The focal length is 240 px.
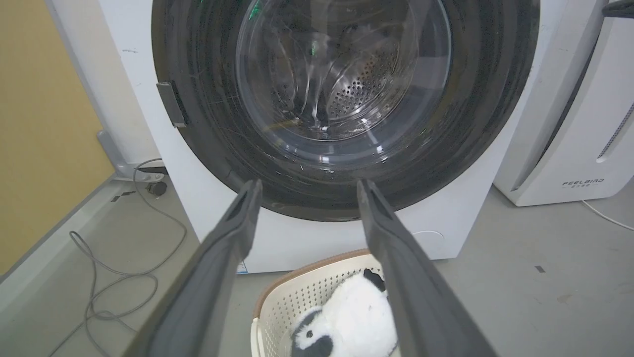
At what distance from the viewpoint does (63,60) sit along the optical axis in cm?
73.6

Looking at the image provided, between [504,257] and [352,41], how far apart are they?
68.1 cm

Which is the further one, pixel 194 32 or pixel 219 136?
pixel 219 136

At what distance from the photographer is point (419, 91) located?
393 mm

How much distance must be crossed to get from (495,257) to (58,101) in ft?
4.526

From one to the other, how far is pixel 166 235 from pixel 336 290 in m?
0.593

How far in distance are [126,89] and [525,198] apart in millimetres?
1398

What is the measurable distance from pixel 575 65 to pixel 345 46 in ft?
1.988

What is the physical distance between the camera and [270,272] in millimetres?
624

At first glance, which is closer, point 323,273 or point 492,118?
point 492,118

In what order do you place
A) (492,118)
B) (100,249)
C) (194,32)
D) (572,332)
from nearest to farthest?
1. (194,32)
2. (492,118)
3. (572,332)
4. (100,249)

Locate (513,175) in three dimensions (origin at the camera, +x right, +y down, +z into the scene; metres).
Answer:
(0.646, 0.012, 0.761)

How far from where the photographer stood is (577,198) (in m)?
0.748

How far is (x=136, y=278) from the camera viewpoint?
64.7cm

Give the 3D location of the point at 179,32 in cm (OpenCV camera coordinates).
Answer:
(-16.4, -16.8, 28.8)

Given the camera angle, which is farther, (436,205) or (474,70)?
(436,205)

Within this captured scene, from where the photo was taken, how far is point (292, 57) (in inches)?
14.48

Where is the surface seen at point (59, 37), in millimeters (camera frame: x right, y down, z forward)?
(-809, -427, 716)

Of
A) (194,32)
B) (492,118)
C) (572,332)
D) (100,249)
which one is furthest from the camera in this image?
(100,249)

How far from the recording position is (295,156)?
16.96 inches

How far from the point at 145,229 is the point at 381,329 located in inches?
30.97

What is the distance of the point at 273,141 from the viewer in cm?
41.5

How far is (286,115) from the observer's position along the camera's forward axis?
1.358 feet
